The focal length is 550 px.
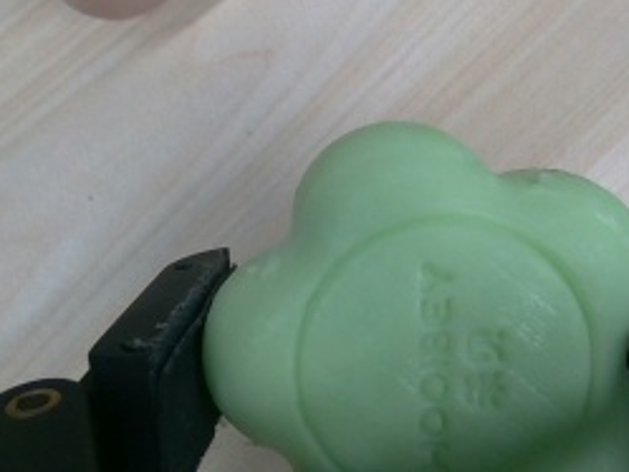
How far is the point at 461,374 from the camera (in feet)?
0.22

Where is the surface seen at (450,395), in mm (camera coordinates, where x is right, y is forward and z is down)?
(18, 68, 20)

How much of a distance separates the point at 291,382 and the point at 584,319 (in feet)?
0.13

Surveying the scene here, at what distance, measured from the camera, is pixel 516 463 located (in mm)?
69

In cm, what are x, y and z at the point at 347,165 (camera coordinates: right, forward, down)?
(0.4, 7.1, -0.9)

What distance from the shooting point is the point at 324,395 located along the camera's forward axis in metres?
0.07

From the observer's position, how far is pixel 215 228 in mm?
156

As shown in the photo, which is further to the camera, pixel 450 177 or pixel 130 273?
pixel 130 273

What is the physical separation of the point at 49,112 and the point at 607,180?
6.34 inches

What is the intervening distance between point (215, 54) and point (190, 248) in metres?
0.06

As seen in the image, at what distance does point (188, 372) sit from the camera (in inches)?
2.98

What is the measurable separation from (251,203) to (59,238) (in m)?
0.05

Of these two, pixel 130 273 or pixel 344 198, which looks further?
pixel 130 273

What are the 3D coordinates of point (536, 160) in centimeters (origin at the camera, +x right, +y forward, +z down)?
(6.5, 15.6, -2.2)

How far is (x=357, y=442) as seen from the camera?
0.07 m

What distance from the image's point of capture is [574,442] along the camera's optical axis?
7.0 cm

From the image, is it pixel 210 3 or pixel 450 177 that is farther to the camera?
pixel 210 3

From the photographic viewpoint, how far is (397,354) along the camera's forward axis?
0.226ft

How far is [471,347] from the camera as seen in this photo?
0.221ft

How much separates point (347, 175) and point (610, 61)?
0.13 m
